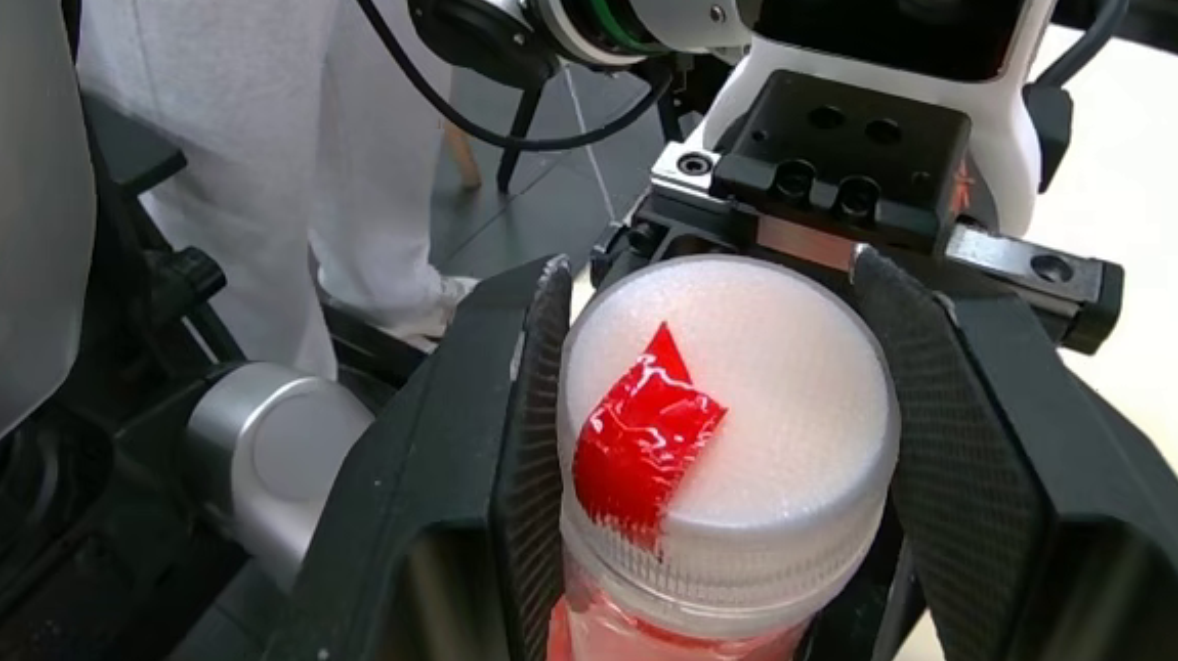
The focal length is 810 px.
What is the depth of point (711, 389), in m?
0.085
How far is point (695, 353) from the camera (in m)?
0.088
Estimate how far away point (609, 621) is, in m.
0.092
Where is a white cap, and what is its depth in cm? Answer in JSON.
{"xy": [771, 518], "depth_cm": 7.6}
